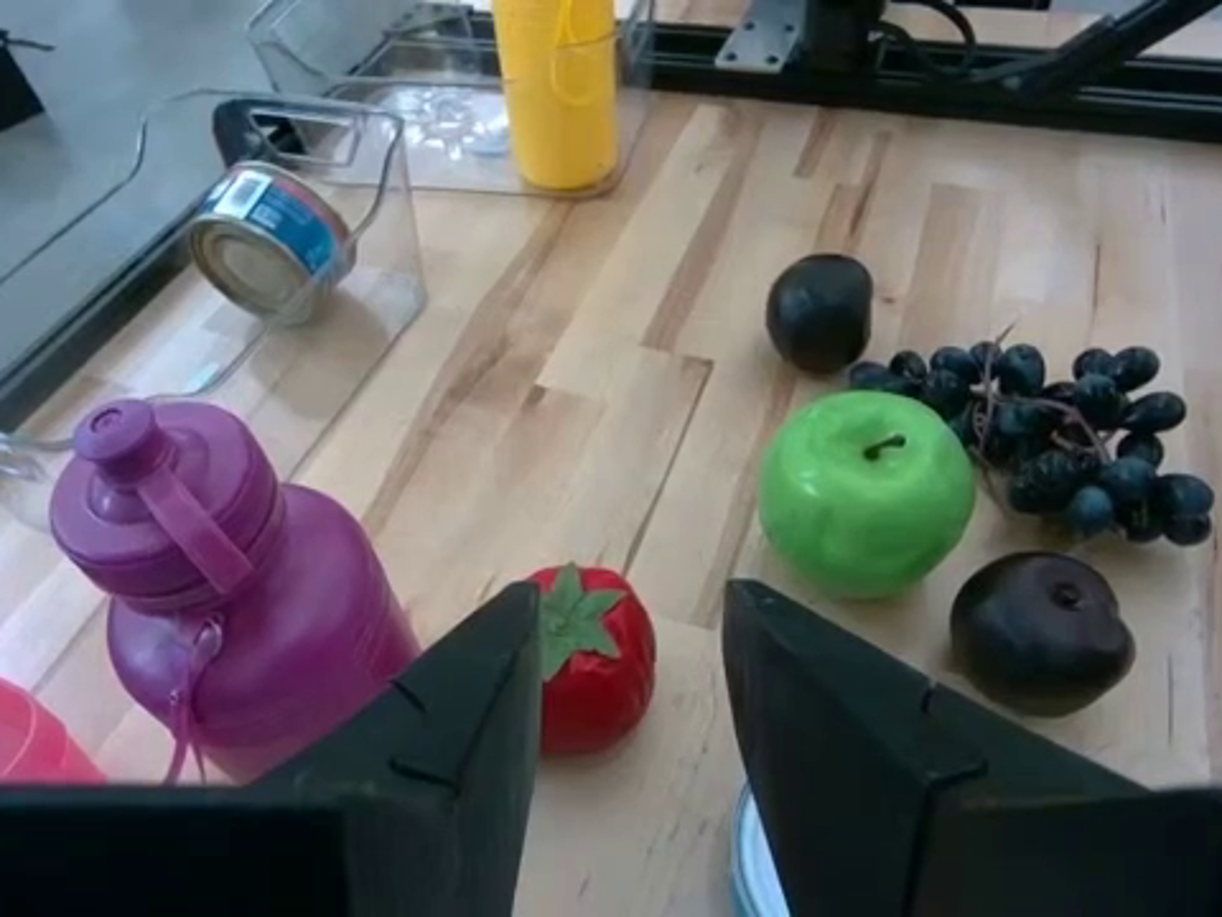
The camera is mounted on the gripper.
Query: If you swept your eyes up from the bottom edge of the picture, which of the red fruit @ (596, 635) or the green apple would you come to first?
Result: the red fruit
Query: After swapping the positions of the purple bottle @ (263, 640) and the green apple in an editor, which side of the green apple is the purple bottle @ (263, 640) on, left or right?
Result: right
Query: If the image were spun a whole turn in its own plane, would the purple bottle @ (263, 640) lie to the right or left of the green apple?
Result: left
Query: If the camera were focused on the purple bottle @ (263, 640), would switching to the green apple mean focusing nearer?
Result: no
